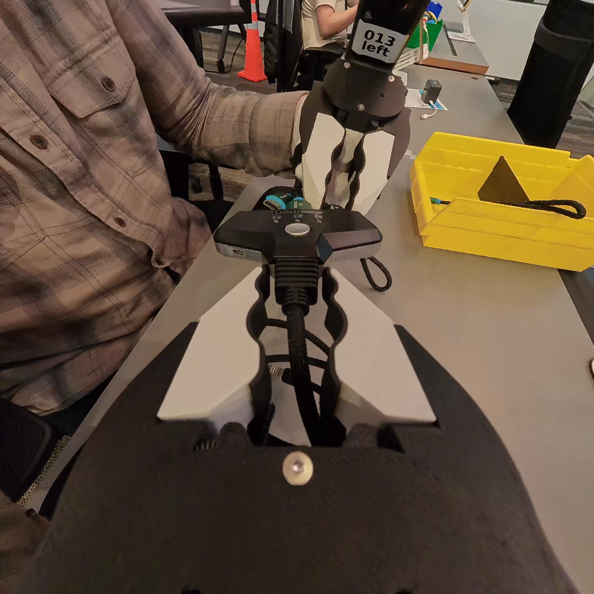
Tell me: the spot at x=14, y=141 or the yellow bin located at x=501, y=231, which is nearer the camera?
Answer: the spot at x=14, y=141
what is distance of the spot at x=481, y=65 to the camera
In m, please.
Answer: 1.319 m
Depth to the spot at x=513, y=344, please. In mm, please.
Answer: 333 mm
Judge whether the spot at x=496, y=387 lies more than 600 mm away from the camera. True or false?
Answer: false
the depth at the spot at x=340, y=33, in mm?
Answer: 1573 mm
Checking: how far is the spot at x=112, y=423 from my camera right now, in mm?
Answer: 61 mm
